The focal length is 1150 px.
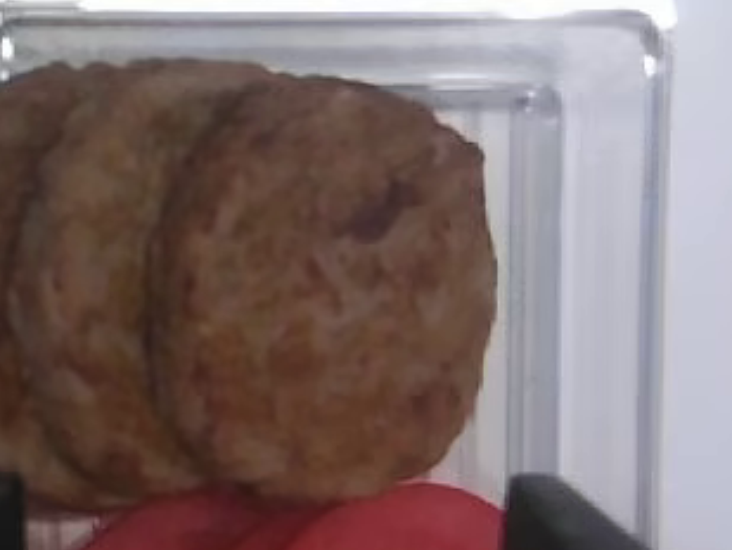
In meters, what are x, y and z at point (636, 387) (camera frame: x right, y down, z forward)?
(0.064, 0.027, 0.283)

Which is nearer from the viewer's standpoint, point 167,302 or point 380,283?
point 167,302

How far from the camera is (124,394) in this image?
0.674ft

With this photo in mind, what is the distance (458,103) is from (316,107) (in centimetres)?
6.1

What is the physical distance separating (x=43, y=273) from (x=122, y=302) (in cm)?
1.6

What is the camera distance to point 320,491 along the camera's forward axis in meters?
0.229

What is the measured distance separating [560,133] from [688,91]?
32mm

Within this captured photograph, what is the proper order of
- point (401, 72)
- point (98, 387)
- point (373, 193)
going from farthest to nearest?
1. point (401, 72)
2. point (373, 193)
3. point (98, 387)

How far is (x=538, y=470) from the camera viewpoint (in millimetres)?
279

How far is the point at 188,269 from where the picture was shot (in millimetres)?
203

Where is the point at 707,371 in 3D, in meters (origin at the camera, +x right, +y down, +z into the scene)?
(0.081, 0.023, 0.285)

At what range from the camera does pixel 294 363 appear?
0.221m

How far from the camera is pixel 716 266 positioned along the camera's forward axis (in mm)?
285

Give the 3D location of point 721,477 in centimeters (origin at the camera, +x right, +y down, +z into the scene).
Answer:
(8.5, 4.9, 28.6)

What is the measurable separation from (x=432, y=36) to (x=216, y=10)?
6.4cm

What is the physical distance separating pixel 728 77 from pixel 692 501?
3.98 inches

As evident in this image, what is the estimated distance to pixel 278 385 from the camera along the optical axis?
8.59 inches

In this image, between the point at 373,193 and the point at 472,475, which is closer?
the point at 373,193

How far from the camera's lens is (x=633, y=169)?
281mm

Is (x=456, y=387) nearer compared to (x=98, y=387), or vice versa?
(x=98, y=387)

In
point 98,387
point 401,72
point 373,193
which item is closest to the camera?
point 98,387

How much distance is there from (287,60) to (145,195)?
0.175ft

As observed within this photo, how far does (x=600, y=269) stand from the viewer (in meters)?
0.280
